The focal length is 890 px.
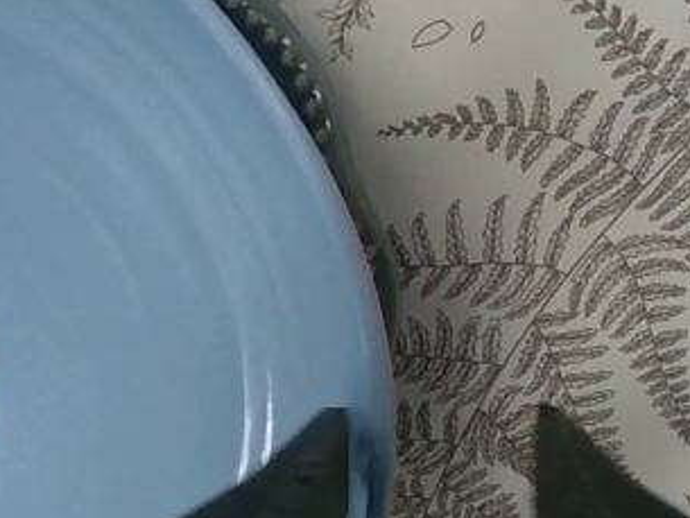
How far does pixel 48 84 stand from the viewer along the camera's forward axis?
0.165 m

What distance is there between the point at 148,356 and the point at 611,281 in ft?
0.316

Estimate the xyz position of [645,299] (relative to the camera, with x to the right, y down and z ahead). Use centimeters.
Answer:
(6.5, 0.9, 18.6)

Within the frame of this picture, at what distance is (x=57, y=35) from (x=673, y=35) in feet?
0.380

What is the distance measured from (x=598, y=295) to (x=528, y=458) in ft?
0.133

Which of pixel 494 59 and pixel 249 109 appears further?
pixel 494 59

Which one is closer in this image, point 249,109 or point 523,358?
point 249,109

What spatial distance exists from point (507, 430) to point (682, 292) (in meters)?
0.049

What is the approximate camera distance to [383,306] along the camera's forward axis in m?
0.192

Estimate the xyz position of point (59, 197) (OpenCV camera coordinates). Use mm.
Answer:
(-52, -11, 170)

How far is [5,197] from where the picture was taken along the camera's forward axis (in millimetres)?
171

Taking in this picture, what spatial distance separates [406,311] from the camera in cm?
19.2

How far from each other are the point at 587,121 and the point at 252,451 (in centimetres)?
9.4

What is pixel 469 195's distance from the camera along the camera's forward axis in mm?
186

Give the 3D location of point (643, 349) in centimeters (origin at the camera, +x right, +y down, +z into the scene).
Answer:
(6.5, 2.0, 18.8)

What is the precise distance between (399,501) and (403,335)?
39 millimetres

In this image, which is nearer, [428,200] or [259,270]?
[259,270]

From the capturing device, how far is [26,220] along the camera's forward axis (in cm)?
17.2

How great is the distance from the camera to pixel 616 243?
184 mm

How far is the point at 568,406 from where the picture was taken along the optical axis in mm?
193

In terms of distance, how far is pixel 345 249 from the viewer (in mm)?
152
